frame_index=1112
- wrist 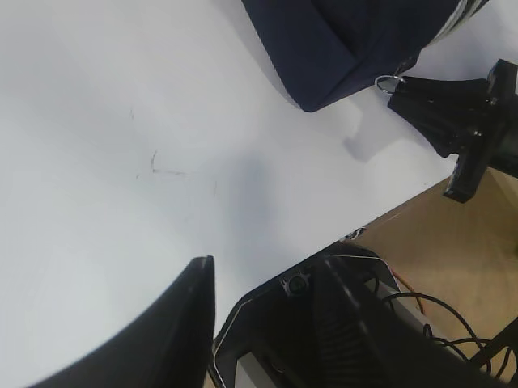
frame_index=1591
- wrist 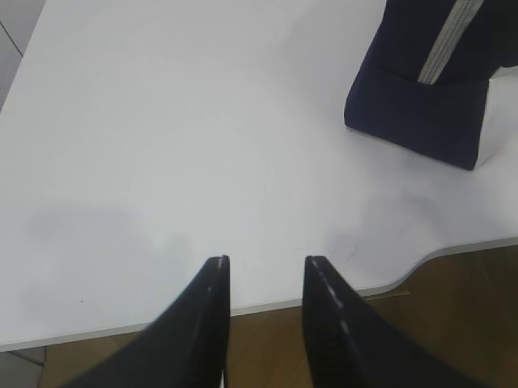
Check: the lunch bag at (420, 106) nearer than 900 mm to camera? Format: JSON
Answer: {"result": true}
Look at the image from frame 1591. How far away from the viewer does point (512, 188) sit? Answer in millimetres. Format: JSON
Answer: {"result_mm": 382}
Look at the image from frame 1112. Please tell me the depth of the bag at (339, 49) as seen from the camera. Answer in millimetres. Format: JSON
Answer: {"result_mm": 325}
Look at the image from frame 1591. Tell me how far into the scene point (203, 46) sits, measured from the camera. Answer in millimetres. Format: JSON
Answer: {"result_mm": 554}
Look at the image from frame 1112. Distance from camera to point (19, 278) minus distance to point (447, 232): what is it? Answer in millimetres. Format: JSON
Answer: {"result_mm": -969}
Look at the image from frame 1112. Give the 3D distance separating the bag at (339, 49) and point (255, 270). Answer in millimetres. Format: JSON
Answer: {"result_mm": 225}
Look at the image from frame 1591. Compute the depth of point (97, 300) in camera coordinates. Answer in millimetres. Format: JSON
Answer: {"result_mm": 347}
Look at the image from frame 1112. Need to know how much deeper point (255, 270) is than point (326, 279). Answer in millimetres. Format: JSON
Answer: {"result_mm": 302}
